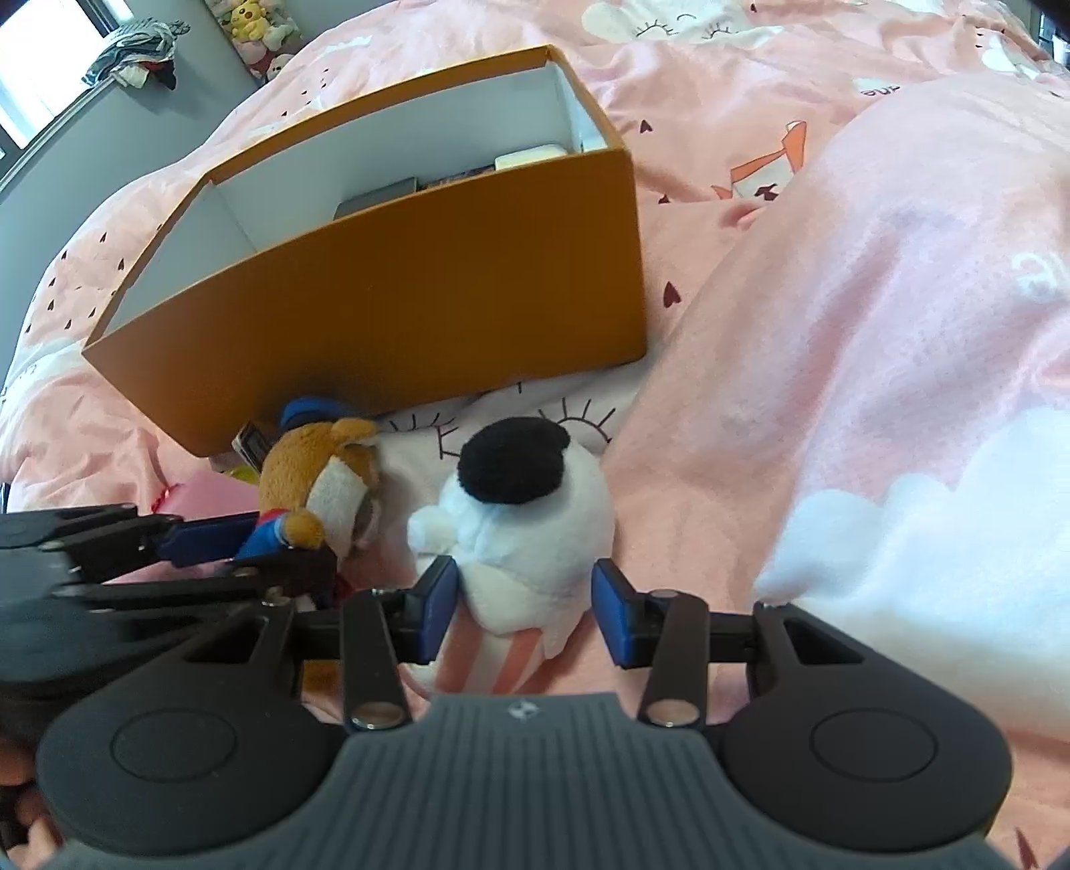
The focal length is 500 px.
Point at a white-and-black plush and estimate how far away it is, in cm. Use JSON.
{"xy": [514, 460], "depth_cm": 13.8}
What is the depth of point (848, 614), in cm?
11.8
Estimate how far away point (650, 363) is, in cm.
24.7
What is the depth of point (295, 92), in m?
0.675
